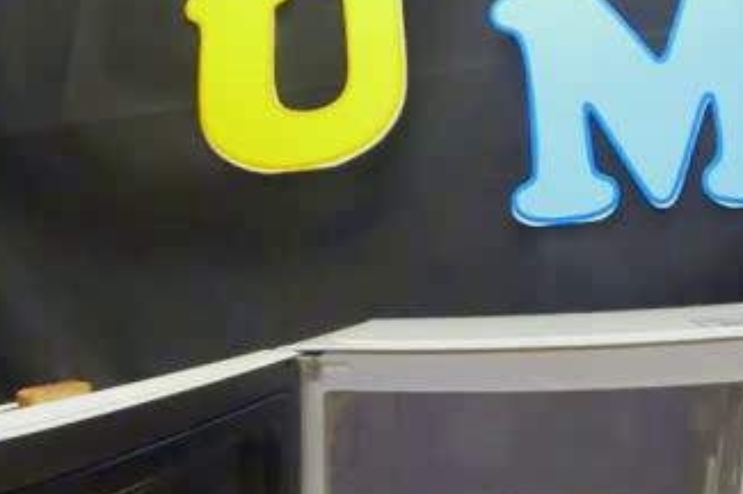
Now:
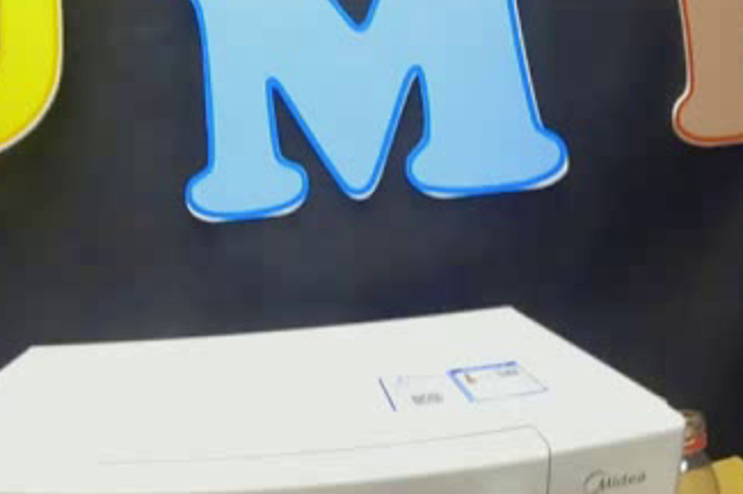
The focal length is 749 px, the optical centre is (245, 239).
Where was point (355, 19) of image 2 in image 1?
[655, 53]
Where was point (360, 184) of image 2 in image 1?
[663, 194]
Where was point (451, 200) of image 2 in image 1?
[741, 209]
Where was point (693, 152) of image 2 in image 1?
out of view
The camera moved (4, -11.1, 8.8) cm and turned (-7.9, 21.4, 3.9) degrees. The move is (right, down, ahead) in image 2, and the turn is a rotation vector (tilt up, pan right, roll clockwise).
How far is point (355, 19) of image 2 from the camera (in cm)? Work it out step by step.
Match in image 1: (655, 53)
Lens distortion: too large to triangulate
Estimated depth ≈ 64.9 cm
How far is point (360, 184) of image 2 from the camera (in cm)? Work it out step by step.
Match in image 1: (663, 194)
Lens distortion: too large to triangulate
Estimated depth ≈ 65.8 cm
